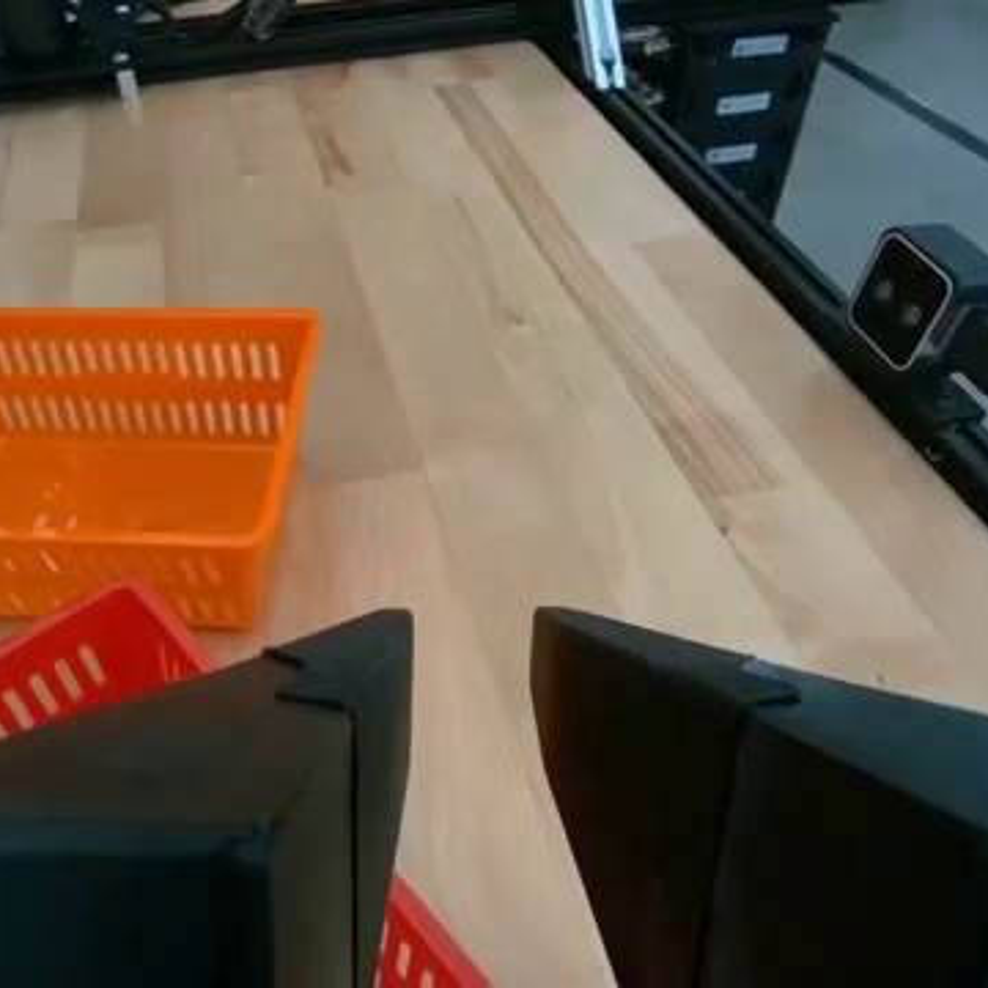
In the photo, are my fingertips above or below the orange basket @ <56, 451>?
Below

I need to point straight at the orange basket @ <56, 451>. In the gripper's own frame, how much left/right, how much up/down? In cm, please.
Left: 14.9 centimetres, then down: 4.9 centimetres

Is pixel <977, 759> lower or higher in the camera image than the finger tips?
Lower

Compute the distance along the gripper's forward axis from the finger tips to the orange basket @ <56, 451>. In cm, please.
25.3 centimetres

